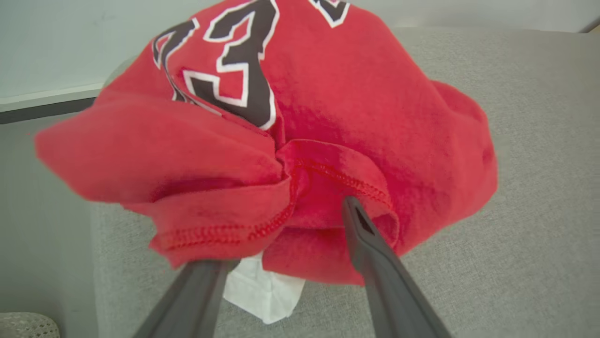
Which is farther away in this picture, point (334, 313) or point (516, 130)?
point (516, 130)
quick q: point (62, 90) under 0.28 metres from the cam? (Y/N)
N
How far from the camera would you say point (104, 17) is?
0.332 metres
Looking at this photo, would you say point (118, 48) is nearer to the camera than point (484, 50)? (Y/N)
N
So how far away from us is point (116, 38) in this picture?
0.368 metres
